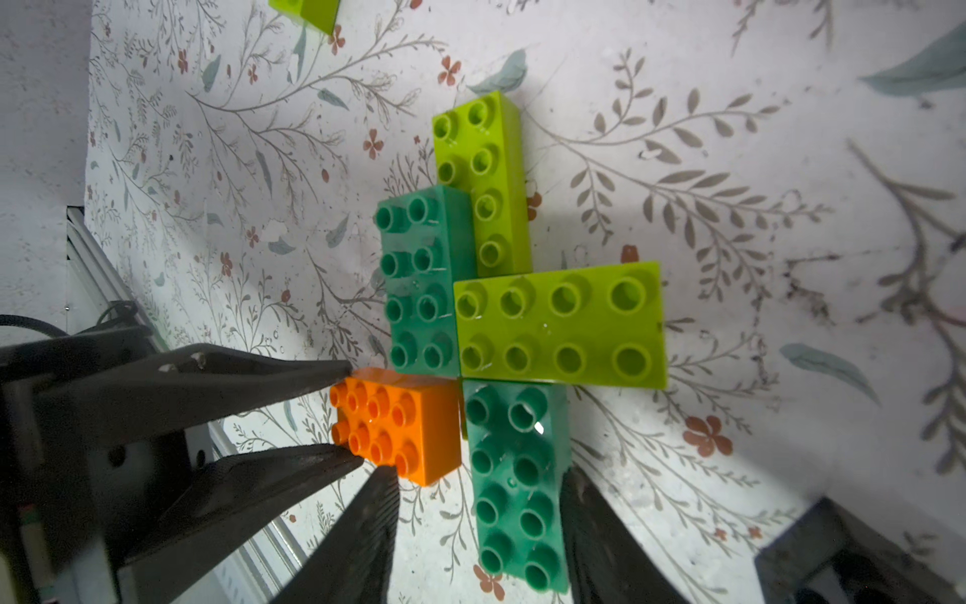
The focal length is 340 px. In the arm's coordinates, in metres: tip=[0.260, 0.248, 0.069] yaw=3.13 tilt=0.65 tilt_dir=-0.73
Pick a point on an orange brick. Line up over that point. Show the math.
Orange brick: pixel (397, 426)
Going straight down, the gripper lands at: (504, 463)
Offset right in the picture: about -0.042 m
Offset up in the picture: about 0.003 m
Picture right, in the arm's axes = (cos(yaw), sin(yaw)) = (cos(3.13), sin(3.13)) = (-1.000, 0.012)
Picture up, in the arm's axes = (-sin(yaw), cos(yaw)) = (-0.012, -1.000)
Move = offset right * picture right + offset up * picture up = -0.042 * (-1.000, 0.012) + 0.003 * (-0.012, -1.000) = (0.042, -0.004) m
Target = tip + move = (0.260, 0.248) + (0.042, -0.004) = (0.302, 0.244) m
Distance to move = sqrt(0.042^2 + (-0.004)^2) = 0.042 m
Lined up to begin with (within 0.02 m)? 0.042 >= 0.02, so no
